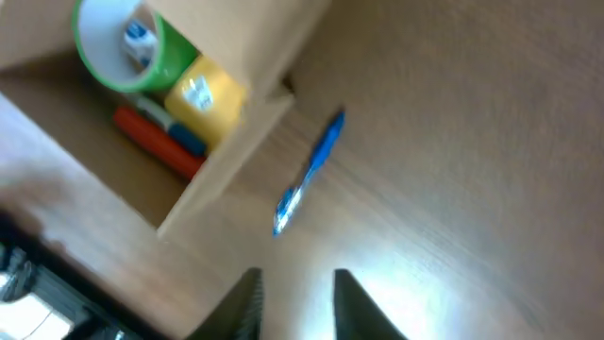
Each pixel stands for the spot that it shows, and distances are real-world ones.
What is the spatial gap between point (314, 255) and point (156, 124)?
0.205 metres

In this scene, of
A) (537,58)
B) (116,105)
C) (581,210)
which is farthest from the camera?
(116,105)

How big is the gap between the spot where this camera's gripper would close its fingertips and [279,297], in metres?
0.275

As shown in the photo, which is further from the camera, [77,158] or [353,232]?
[353,232]

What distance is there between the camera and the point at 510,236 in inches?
10.62

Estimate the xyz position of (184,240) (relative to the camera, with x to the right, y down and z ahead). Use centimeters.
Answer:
(-13.4, 8.3, 35.6)

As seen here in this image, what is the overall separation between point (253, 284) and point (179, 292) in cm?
35.2

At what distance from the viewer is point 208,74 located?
10.94 inches

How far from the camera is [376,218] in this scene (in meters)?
0.294

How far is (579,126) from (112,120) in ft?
1.336

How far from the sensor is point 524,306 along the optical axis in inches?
11.16

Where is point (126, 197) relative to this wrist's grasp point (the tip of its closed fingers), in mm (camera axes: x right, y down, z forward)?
(-134, -12, 143)

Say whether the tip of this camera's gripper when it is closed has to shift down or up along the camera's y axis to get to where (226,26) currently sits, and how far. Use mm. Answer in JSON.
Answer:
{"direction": "up", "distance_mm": 115}

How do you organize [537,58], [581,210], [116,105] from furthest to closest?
1. [116,105]
2. [581,210]
3. [537,58]

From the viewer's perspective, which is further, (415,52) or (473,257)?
(473,257)

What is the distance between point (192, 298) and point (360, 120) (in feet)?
0.967

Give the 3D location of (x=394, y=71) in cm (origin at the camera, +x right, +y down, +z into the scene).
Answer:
(8.0, -8.2, 25.7)

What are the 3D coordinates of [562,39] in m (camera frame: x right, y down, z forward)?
(0.195, -0.096, 0.224)

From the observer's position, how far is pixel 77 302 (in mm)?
403

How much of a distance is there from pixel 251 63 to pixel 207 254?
0.251 m

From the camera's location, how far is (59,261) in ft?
1.369

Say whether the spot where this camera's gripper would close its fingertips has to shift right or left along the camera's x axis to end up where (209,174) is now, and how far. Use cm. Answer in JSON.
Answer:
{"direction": "left", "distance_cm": 6.2}

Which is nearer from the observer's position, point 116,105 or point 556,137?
point 556,137

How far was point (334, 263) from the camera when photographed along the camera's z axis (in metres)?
0.317

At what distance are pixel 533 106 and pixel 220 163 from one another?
0.811 feet

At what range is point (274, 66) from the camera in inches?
6.76

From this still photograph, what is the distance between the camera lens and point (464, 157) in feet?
0.857
